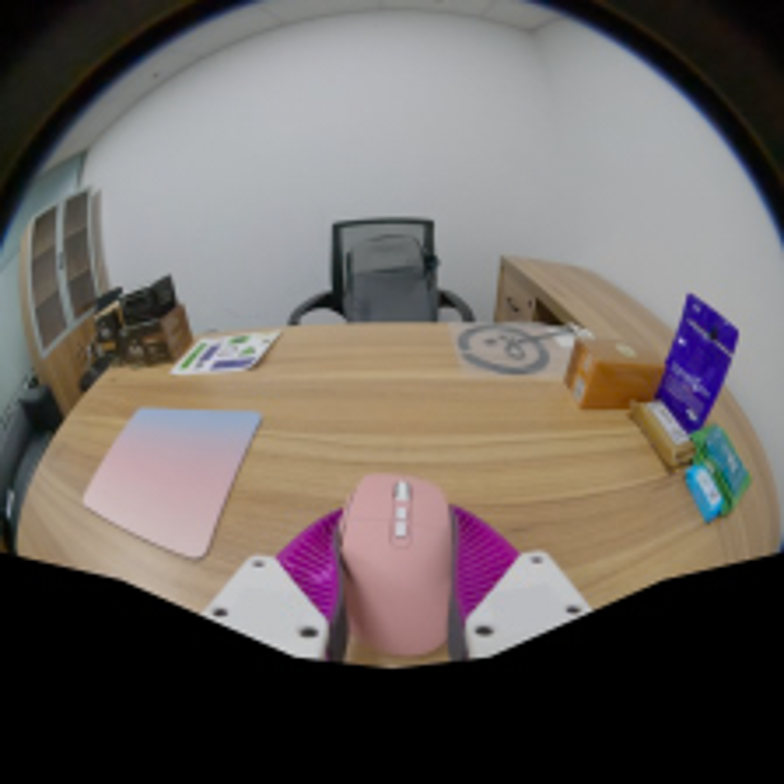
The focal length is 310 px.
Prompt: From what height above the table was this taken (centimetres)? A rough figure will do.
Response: It's 24 centimetres up.

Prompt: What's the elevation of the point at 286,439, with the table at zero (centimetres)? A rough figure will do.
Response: It's 0 centimetres up.

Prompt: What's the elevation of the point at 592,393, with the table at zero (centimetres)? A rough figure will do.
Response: It's 3 centimetres up.

